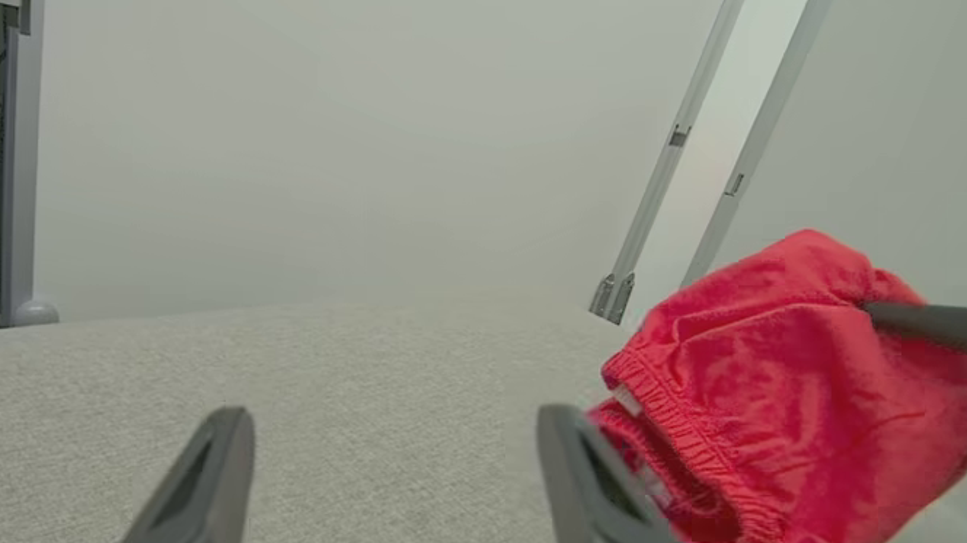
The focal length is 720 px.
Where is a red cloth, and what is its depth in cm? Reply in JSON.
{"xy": [810, 421], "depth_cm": 31.1}
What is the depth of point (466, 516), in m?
0.29
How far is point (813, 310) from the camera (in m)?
0.32
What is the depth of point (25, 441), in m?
0.27
